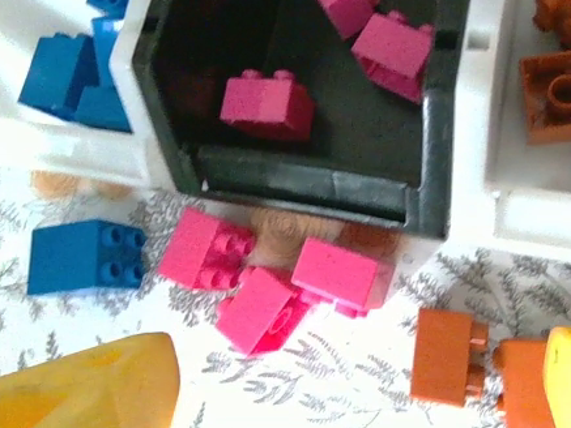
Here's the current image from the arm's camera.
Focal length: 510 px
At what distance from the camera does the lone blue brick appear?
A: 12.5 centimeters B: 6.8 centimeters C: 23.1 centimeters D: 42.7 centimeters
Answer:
C
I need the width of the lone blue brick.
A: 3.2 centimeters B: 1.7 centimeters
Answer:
A
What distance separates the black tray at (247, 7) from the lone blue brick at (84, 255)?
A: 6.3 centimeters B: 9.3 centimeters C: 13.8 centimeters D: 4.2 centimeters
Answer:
C
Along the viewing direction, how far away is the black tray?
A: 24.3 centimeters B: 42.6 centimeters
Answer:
A
